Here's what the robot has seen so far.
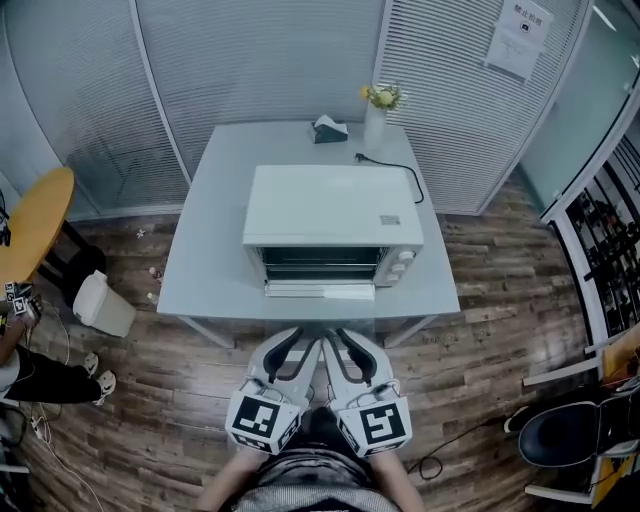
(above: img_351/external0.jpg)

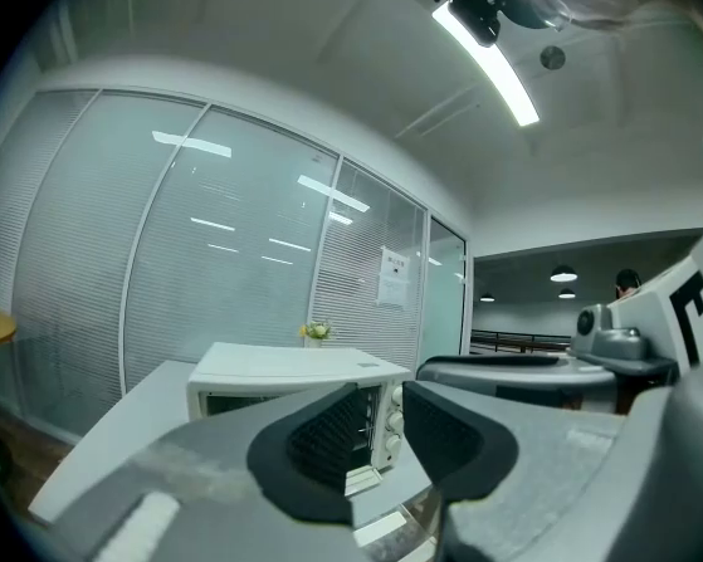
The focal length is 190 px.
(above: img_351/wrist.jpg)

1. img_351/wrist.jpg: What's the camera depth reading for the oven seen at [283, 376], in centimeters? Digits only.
29
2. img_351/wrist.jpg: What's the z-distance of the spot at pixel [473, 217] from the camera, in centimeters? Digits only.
241
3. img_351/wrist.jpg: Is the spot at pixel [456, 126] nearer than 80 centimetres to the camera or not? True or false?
false
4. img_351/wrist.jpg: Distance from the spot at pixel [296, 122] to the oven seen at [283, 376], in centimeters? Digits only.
173
